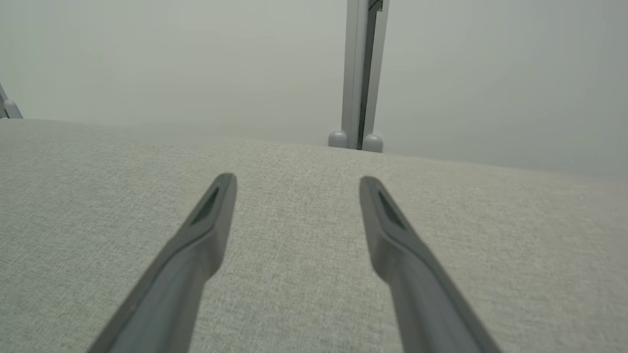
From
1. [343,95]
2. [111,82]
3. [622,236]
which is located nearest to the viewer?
[622,236]

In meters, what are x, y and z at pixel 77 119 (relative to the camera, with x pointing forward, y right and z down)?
(0.809, -0.648, -0.156)

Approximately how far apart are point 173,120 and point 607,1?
82.1 centimetres

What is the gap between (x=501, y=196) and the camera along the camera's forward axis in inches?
10.77

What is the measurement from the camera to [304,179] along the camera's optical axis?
0.287 metres

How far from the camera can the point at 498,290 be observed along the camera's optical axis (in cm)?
18.8

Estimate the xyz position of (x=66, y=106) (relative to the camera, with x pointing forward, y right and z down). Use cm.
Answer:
(79.6, -67.3, -19.1)

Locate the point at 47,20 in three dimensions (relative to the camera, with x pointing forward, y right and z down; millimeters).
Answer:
(659, -615, -361)

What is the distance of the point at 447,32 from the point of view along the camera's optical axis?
49.6 centimetres

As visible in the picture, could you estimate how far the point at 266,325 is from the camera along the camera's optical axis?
0.165 metres

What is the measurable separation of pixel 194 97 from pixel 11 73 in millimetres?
580

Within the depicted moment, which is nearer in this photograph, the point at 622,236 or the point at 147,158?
the point at 622,236

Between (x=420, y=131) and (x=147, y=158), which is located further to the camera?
(x=420, y=131)

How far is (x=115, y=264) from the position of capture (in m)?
0.196

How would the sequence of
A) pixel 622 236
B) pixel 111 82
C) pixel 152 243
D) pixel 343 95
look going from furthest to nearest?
pixel 111 82, pixel 343 95, pixel 622 236, pixel 152 243

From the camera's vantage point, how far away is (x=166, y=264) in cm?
7.0

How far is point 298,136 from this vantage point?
2.202 feet

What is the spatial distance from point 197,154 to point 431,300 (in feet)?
1.009

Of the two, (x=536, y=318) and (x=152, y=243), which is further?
(x=152, y=243)

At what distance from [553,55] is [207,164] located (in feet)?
1.754

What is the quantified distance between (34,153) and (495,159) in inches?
27.83

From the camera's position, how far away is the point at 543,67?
19.27 inches

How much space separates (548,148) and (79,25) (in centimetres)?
98.4
